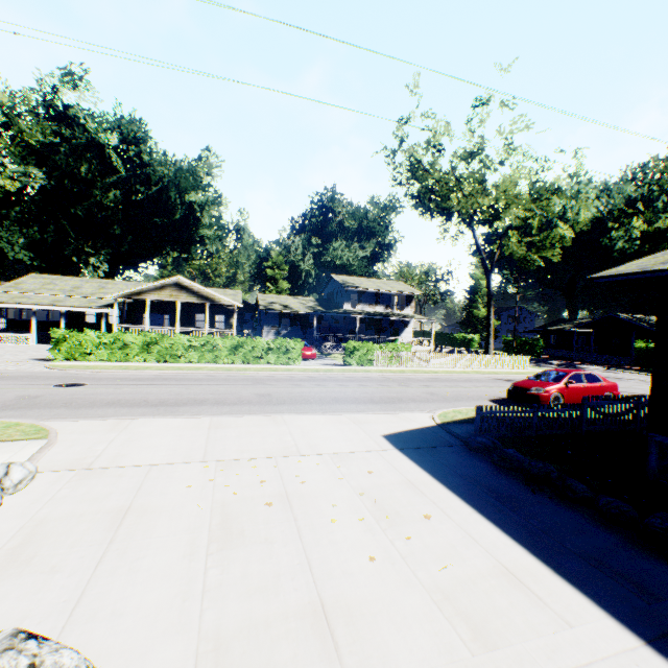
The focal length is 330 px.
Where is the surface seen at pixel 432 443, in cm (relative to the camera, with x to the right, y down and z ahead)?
(269, 298, 912)

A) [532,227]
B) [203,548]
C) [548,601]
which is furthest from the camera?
[532,227]

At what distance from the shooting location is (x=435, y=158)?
95.2ft

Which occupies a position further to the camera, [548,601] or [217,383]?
[217,383]

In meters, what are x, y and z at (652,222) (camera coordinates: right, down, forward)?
(53.31, -18.59, 55.84)

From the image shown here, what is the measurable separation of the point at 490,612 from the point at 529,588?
77cm

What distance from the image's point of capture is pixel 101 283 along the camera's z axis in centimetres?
3600

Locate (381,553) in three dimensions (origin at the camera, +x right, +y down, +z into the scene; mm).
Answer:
(647, 2991, 4547)

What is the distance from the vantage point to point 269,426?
9.56 meters

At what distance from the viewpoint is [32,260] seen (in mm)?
51875

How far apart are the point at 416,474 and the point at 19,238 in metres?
66.2

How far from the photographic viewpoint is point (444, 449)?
28.6 ft

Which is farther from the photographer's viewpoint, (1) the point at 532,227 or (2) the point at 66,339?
(1) the point at 532,227

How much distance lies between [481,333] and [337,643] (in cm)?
6672

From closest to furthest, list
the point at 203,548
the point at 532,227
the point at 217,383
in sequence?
the point at 203,548, the point at 217,383, the point at 532,227

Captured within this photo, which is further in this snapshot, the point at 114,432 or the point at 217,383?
the point at 217,383

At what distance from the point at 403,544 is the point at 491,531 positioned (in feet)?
4.95

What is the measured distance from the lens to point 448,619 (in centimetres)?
357

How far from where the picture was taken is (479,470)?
7508 mm

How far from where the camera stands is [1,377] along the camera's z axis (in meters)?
14.5

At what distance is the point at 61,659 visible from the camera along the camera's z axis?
1915mm

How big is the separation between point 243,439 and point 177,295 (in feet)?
84.6

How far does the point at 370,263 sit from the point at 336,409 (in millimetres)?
50293
